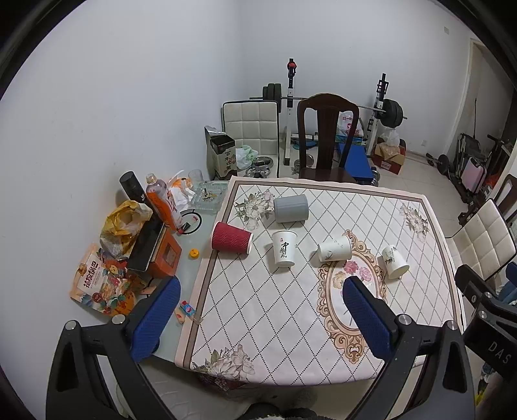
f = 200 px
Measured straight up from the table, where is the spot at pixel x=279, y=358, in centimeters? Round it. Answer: 0
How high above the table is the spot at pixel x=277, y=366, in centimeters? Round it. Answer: 0
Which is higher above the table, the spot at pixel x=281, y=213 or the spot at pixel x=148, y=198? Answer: spot at pixel x=148, y=198
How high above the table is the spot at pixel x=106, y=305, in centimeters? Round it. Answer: 11
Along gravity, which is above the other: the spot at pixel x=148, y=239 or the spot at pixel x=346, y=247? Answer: spot at pixel x=148, y=239
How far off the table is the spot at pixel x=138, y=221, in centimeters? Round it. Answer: 15
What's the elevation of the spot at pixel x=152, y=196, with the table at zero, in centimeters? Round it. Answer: 17
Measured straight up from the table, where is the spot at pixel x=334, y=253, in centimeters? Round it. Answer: 5
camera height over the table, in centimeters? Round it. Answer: 53
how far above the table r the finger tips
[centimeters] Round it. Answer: 40
